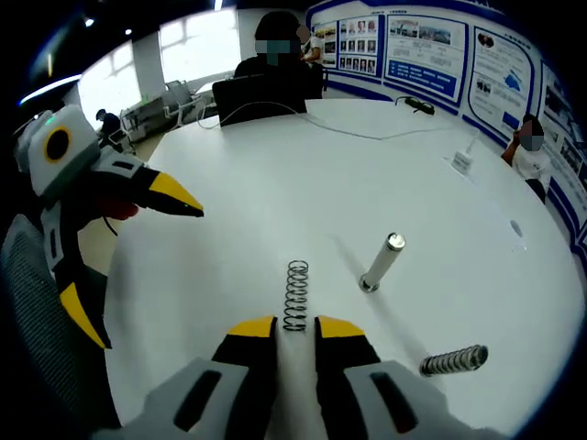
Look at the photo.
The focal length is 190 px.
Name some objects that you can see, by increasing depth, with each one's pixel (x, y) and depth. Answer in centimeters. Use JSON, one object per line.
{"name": "silver metal cylinder", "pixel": [394, 243], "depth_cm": 9.7}
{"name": "metal spring", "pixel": [295, 311], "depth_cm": 12.9}
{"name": "black laptop", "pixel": [259, 96], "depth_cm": 38.6}
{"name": "office chair", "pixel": [183, 108], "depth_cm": 142.6}

